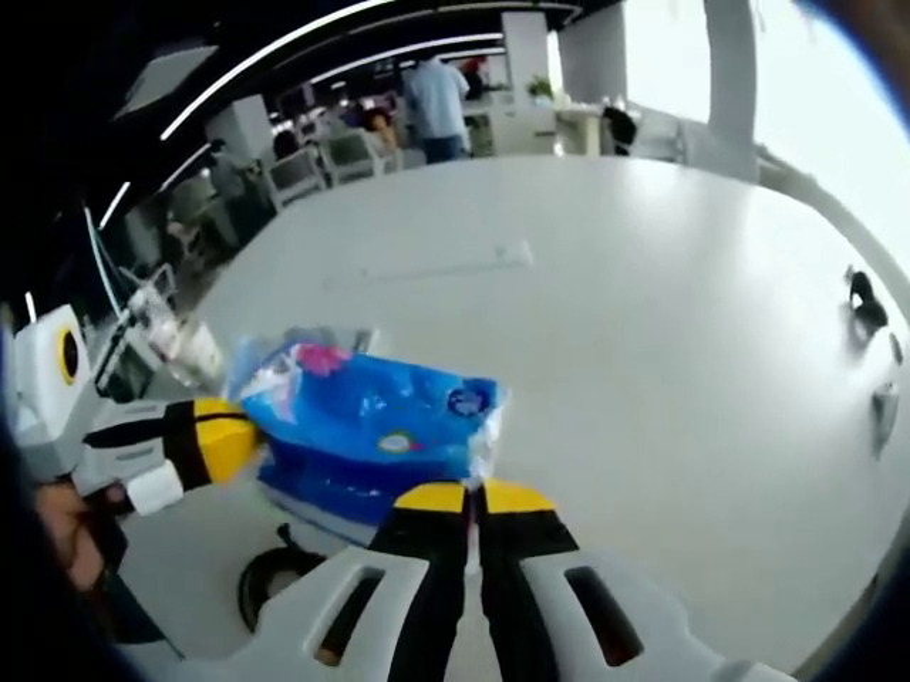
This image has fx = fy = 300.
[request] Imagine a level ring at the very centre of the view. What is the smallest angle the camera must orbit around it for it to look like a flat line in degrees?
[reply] 47
